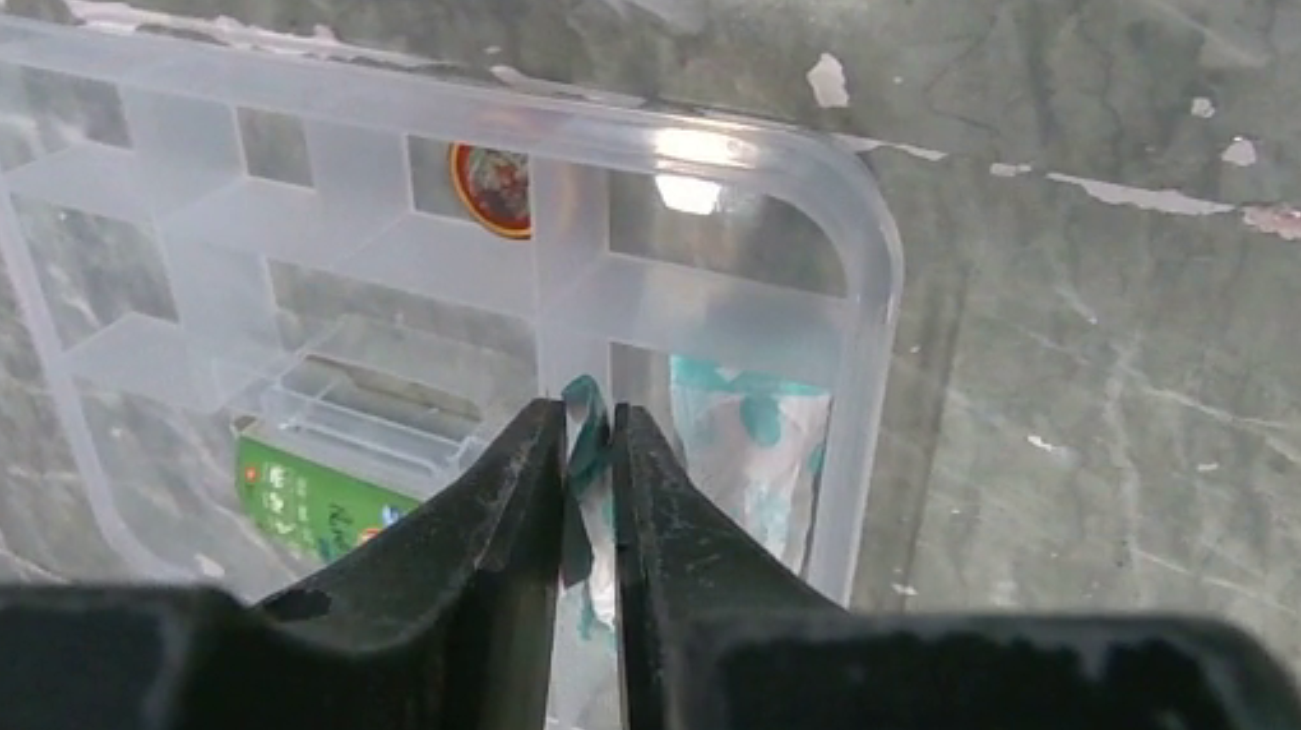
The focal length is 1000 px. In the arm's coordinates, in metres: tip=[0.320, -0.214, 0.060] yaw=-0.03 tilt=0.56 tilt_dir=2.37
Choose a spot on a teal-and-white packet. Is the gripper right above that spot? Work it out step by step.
Teal-and-white packet: pixel (748, 460)
Going straight down, the gripper lands at: (729, 321)
Gap right in the picture ≈ 0.006 m
Gap up in the picture ≈ -0.028 m
Picture right, in the arm's axes = (cos(yaw), sin(yaw)) = (cos(-0.03), sin(-0.03)) = (1.000, -0.030)
Picture up, in the arm's axes = (-sin(yaw), cos(yaw)) = (0.030, 1.000)
Move = gap right × picture right + gap up × picture up = 0.006 × (1.000, -0.030) + (-0.028) × (0.030, 1.000) = (0.005, -0.028) m
New position = tip + move = (0.320, -0.214) + (0.005, -0.028) = (0.325, -0.242) m
Distance to move = √(0.005² + (-0.028)²) = 0.028 m
Lined up (within 0.02 m)? 0.028 ≥ 0.02, so no
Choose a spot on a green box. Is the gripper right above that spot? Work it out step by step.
Green box: pixel (330, 486)
Going straight down, the gripper lands at: (729, 321)
Gap right in the picture ≈ -0.091 m
Gap up in the picture ≈ -0.058 m
Picture right, in the arm's axes = (cos(yaw), sin(yaw)) = (cos(-0.03), sin(-0.03)) = (1.000, -0.030)
Picture up, in the arm's axes = (-sin(yaw), cos(yaw)) = (0.030, 1.000)
Move = gap right × picture right + gap up × picture up = -0.091 × (1.000, -0.030) + (-0.058) × (0.030, 1.000) = (-0.093, -0.055) m
New position = tip + move = (0.320, -0.214) + (-0.093, -0.055) = (0.227, -0.269) m
Distance to move = √((-0.093)² + (-0.055)²) = 0.108 m
Lined up (within 0.02 m)? 0.108 ≥ 0.02, so no
